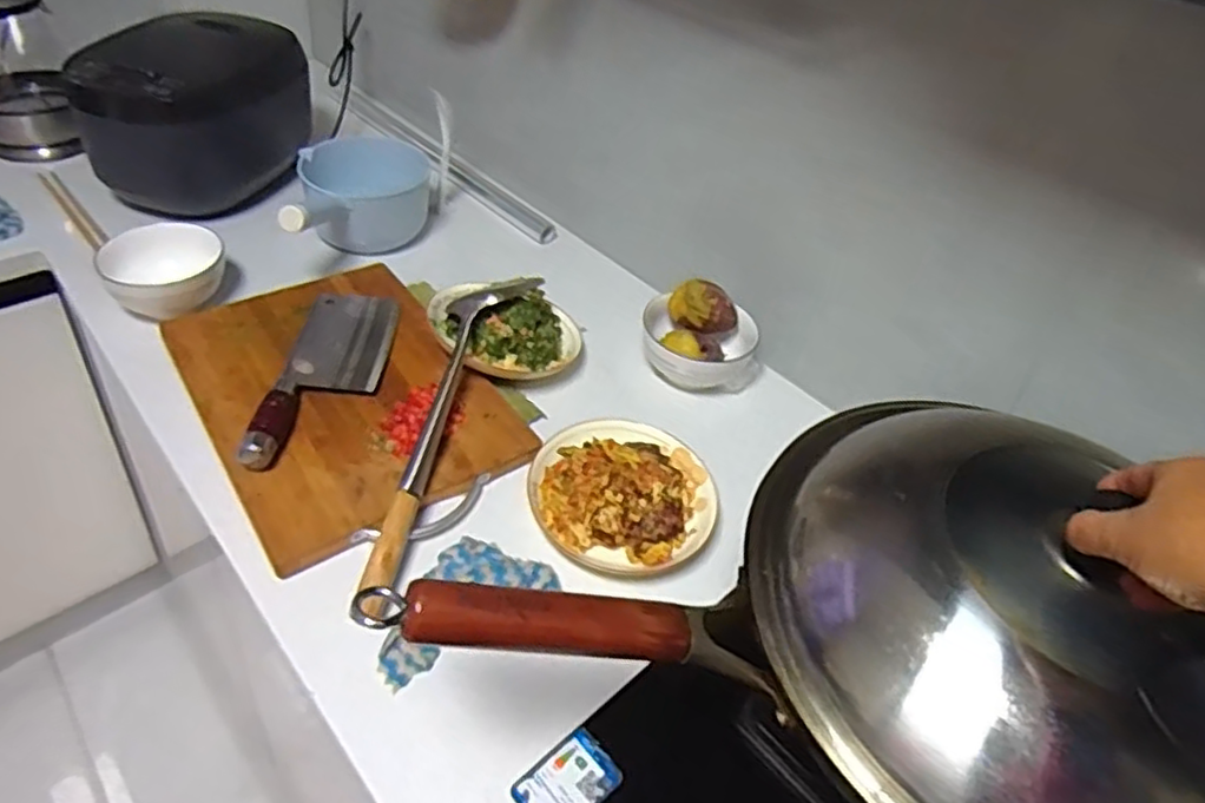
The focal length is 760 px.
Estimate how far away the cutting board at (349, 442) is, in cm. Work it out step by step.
Edge pixels: (266, 558), (533, 429)
True span ≈ 30.0 cm
Span in the image = √((533 − 266)² + (558 − 429)²) = 297 px
Distance from the camera = focal length × true span / span in the image = 760 × 30.0 / 297 = 76.8 cm
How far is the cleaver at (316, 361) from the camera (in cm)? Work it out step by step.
Edge pixels: (361, 295), (267, 469)
True span ≈ 19.9 cm
Span in the image = √((361 − 267)² + (469 − 295)²) = 198 px
Distance from the camera = focal length × true span / span in the image = 760 × 19.9 / 198 = 76.4 cm
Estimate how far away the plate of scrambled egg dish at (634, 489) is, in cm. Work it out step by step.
Edge pixels: (527, 496), (718, 496)
True span ≈ 17.6 cm
Span in the image = 718 − 527 = 191 px
Distance from the camera = focal length × true span / span in the image = 760 × 17.6 / 191 = 70.0 cm
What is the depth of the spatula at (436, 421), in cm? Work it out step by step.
Edge pixels: (500, 282), (355, 621)
True span ≈ 34.3 cm
Span in the image = √((500 − 355)² + (621 − 282)²) = 369 px
Distance from the camera = focal length × true span / span in the image = 760 × 34.3 / 369 = 70.6 cm
